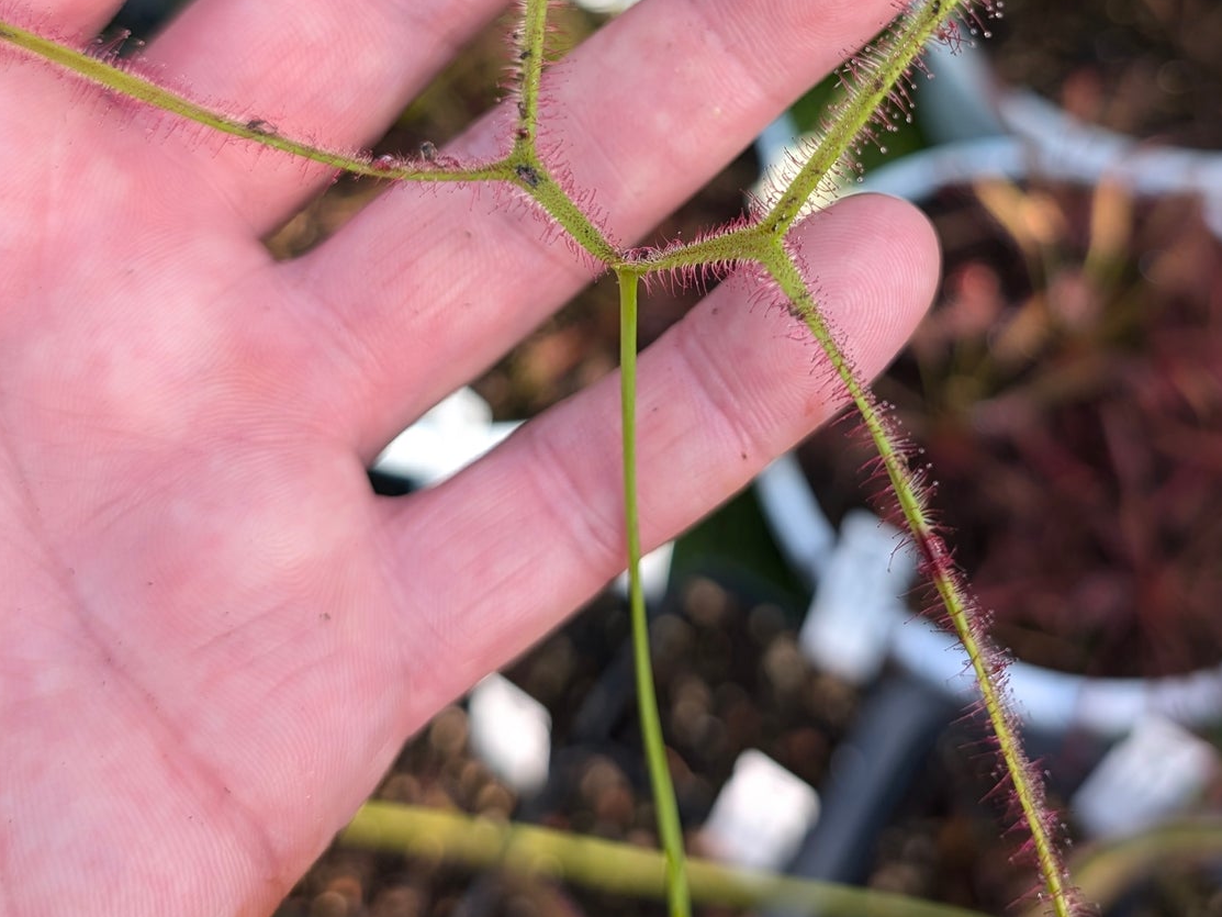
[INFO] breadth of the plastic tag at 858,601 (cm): 1.7
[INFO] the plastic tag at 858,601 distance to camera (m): 0.411
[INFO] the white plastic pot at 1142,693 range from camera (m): 0.404
